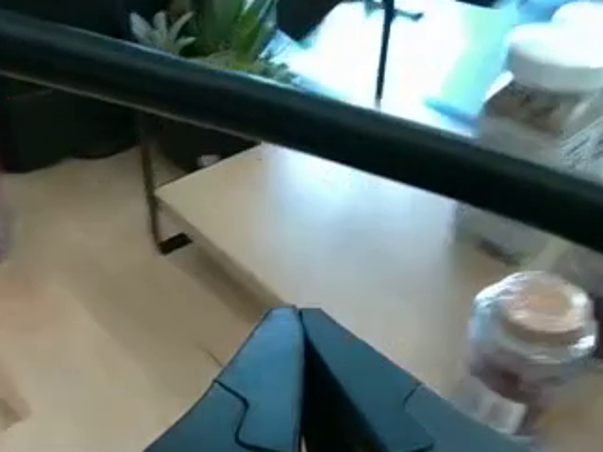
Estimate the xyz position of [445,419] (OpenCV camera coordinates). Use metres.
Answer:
(0.015, 0.021, 0.067)

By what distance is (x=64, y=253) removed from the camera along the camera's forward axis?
37.5 centimetres

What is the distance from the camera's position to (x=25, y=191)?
42.7 centimetres

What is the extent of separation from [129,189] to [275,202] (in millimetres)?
138

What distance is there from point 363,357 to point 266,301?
220 mm

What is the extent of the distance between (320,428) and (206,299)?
275 millimetres

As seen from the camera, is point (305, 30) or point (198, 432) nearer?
point (198, 432)

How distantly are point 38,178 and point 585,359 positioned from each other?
14.99 inches

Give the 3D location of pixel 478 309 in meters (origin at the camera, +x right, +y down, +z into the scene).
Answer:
(0.063, 0.030, 0.225)

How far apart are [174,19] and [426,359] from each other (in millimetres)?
308

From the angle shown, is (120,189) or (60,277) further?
(120,189)

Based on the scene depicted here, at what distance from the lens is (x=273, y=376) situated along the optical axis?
0.250ft

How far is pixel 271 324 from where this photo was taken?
3.80 inches

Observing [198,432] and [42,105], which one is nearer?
[198,432]

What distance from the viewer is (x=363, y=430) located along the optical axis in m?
0.07

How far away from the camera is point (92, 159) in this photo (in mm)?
463

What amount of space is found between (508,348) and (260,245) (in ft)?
0.49

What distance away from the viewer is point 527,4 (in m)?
3.19

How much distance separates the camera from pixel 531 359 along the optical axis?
20.9 cm

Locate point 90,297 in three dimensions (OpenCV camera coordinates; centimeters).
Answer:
(-12.4, 4.2, 34.5)

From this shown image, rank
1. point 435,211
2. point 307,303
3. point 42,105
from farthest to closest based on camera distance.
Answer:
1. point 42,105
2. point 435,211
3. point 307,303

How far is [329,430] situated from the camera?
3.13 inches

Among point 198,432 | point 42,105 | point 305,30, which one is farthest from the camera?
point 42,105
